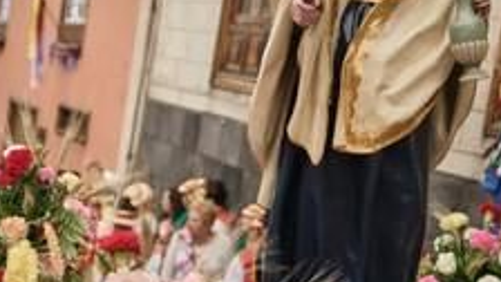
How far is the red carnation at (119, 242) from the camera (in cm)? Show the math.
Edge pixels: (96, 242), (141, 241)
Actual size ≈ 15.5 cm
Apparent size = sqrt((141 - 96)^2 + (242 - 241)^2) = 45 px
Focal length ≈ 930 px
Distance = focal length * actual size / apparent size = 930 * 15.5 / 45 = 320.3 cm
